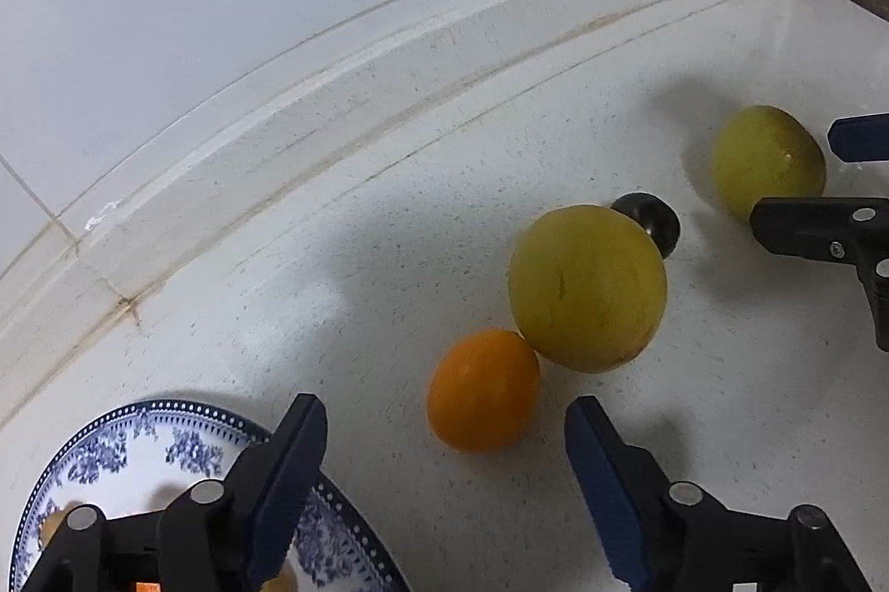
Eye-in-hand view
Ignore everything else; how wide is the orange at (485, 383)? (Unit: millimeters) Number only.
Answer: 30
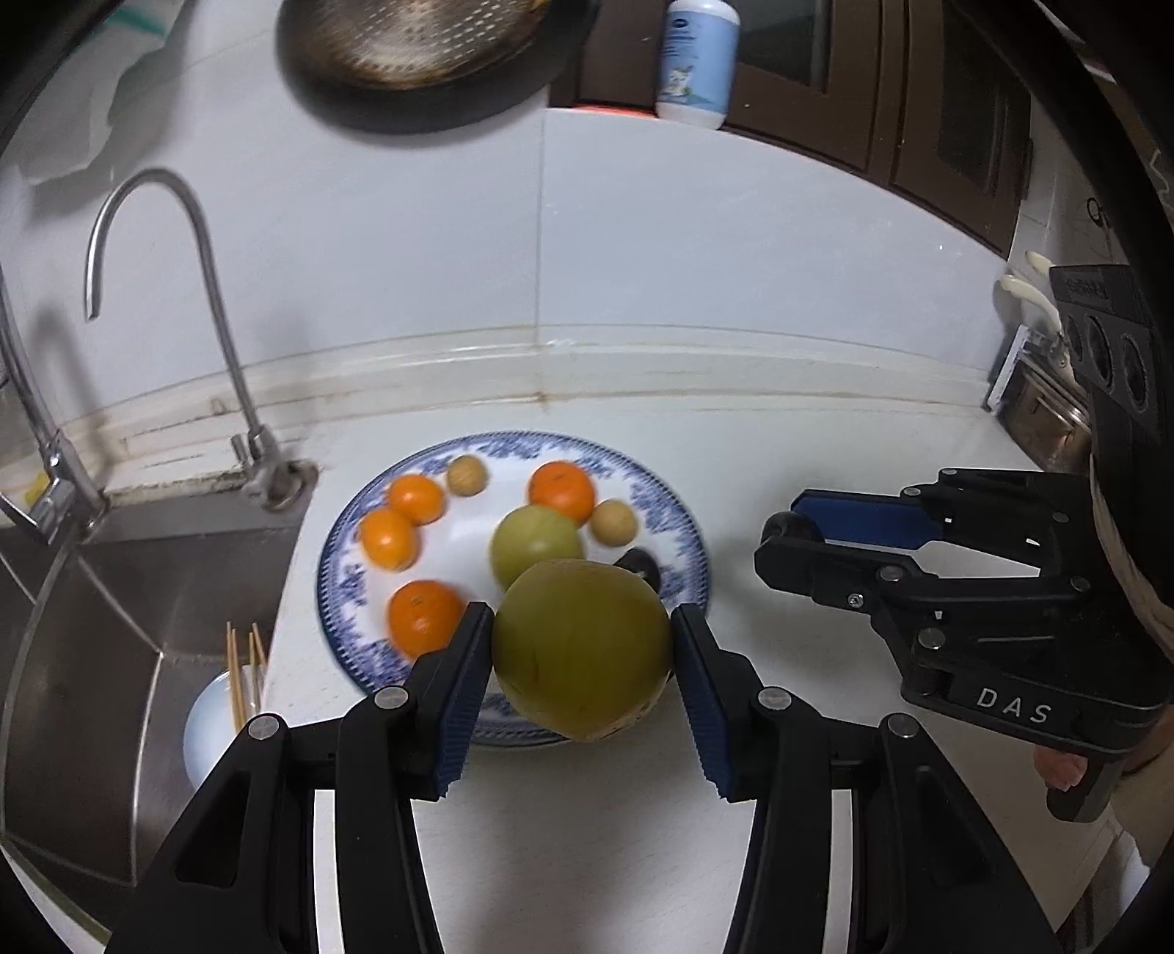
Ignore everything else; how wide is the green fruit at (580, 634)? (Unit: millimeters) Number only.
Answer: 47
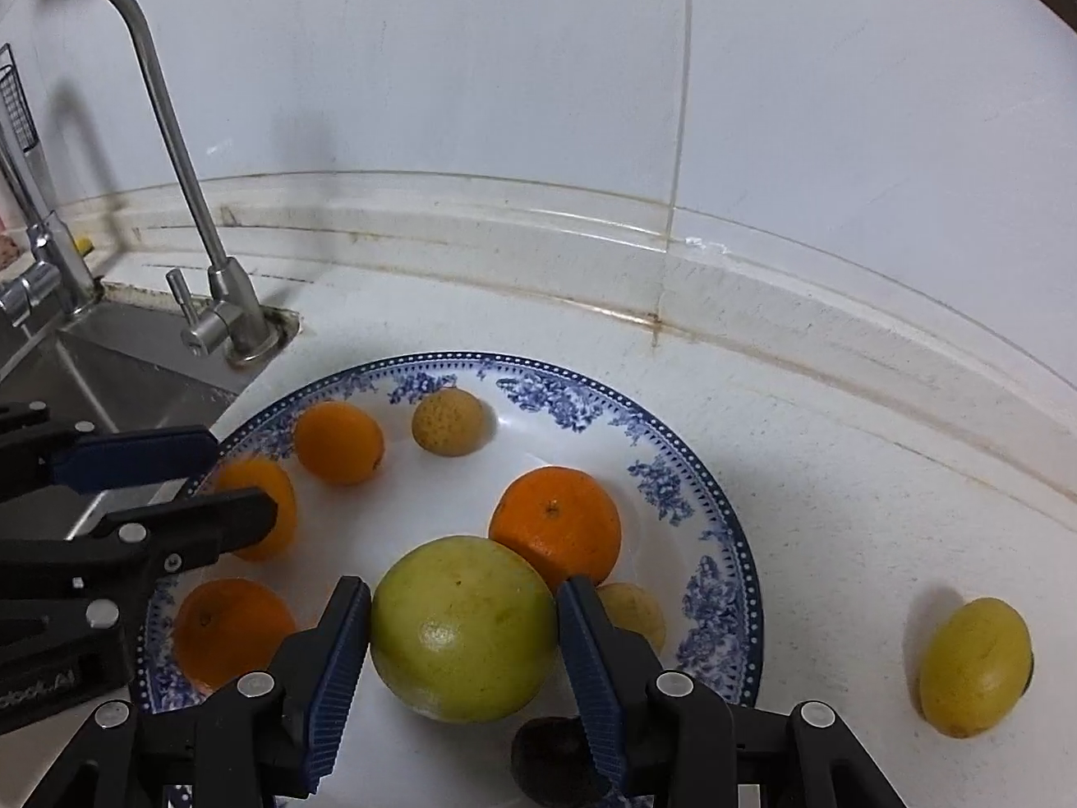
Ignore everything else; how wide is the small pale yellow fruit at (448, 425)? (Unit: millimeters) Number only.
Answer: 29
